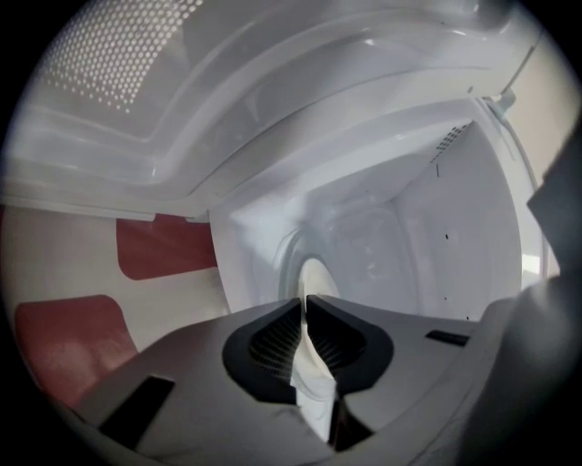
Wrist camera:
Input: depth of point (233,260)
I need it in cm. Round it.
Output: From where the picture was taken, point (233,260) is about 9 centimeters away.
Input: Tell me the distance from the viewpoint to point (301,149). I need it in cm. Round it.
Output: Point (301,149) sits 6 centimeters from the camera.
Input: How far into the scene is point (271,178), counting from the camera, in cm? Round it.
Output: Point (271,178) is at a depth of 8 centimeters.
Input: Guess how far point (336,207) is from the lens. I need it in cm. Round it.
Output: Point (336,207) sits 26 centimeters from the camera.
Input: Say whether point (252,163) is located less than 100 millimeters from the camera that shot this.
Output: Yes
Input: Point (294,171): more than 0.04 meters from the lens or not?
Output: Yes
